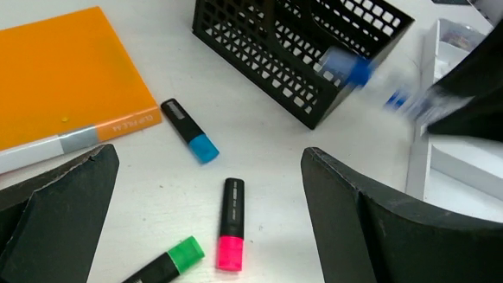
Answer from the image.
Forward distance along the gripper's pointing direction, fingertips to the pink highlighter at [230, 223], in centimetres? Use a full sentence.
Ignoring sideways offset, the pink highlighter at [230, 223] is ahead of the fingertips along the gripper's pointing direction by 6.4cm.
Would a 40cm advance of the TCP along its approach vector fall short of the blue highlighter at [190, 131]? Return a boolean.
False
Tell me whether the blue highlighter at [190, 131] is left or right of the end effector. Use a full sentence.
To reach the blue highlighter at [190, 131], the hand has to go left.
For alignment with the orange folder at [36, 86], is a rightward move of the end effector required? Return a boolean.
False
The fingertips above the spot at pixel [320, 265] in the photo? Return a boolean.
True.
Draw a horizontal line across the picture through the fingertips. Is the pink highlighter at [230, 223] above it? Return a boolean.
False.
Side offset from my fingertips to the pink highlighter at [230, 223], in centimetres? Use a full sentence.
In the left-right direction, the pink highlighter at [230, 223] is displaced from the claw by 1.6cm right.
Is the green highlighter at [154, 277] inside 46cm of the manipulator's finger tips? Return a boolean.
True
